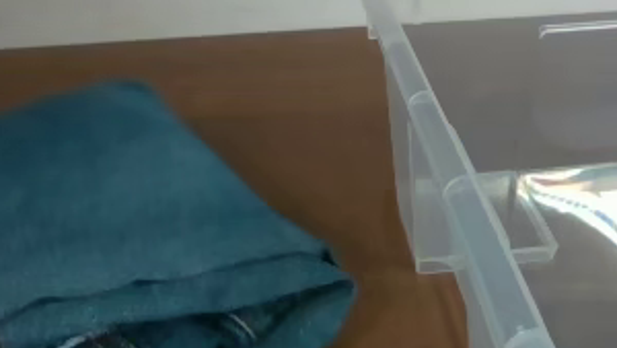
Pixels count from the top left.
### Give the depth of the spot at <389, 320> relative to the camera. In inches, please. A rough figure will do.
About 13in from the camera.

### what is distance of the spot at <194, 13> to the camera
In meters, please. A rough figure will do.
I'd estimate 0.61m.

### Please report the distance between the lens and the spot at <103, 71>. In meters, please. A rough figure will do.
Its depth is about 0.57m.

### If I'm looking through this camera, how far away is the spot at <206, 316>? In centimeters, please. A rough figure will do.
I'd estimate 29cm.

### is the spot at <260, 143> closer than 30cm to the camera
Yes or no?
No

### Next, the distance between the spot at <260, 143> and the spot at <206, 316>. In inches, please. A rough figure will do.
approx 8in

